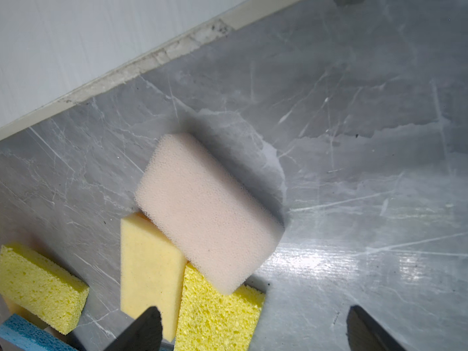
Q: If the gripper were to line up with the pale sponge located at (227,233), would it shift left or right?
A: left
Q: How far is the blue rectangular sponge located at (16,331) from the end of the gripper fingers? Answer in inches. Number only.
A: 16.5
Q: Is the coarse yellow rectangular sponge located at (38,285) right of the gripper or left of it?
A: left
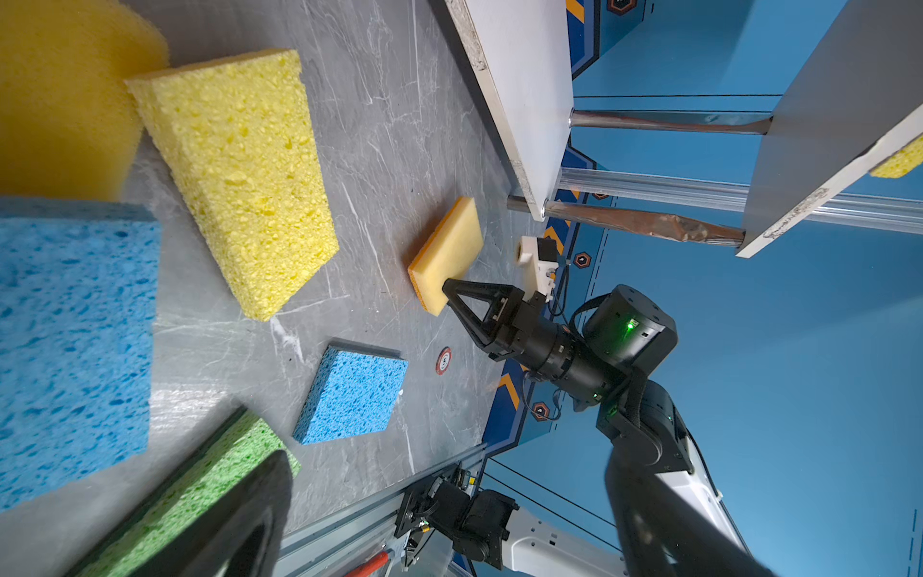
Q: If the gripper were to line up with the blue rectangular sponge located at (78,251), would it shift left or right?
A: left
Q: How far is the coarse yellow rectangular sponge located at (450,251) from the end of the gripper fingers? Answer in inches. Number only.
A: 11.1
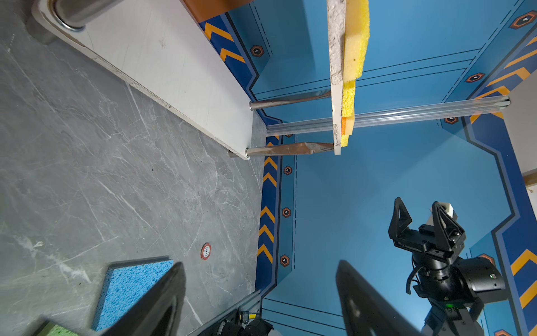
Q: If the gripper were to line up with the blue rectangular sponge located at (131,278), would it shift left or right?
A: left
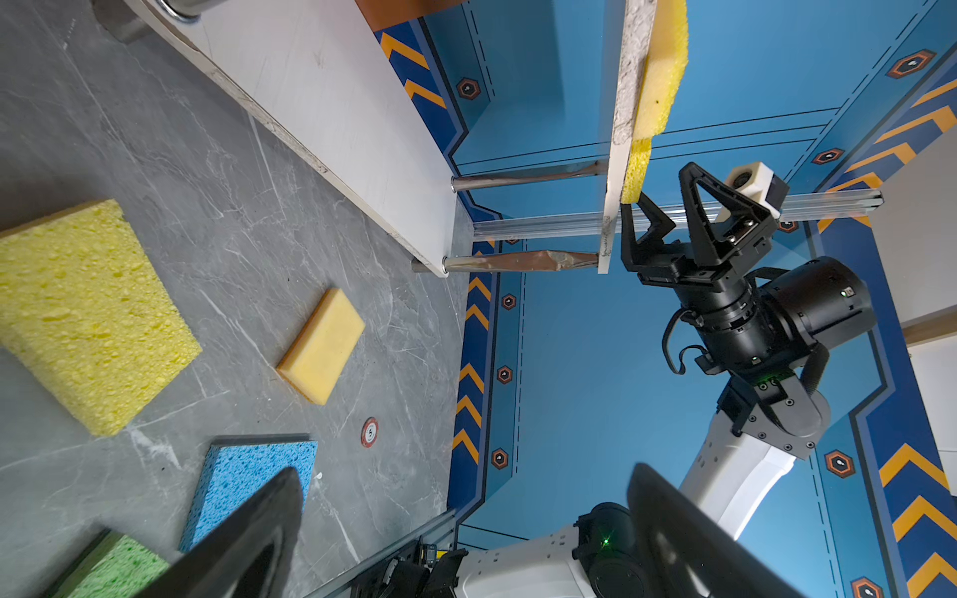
Q: If the gripper were to line up with the blue rectangular sponge located at (240,468), would it shift left or right?
A: left
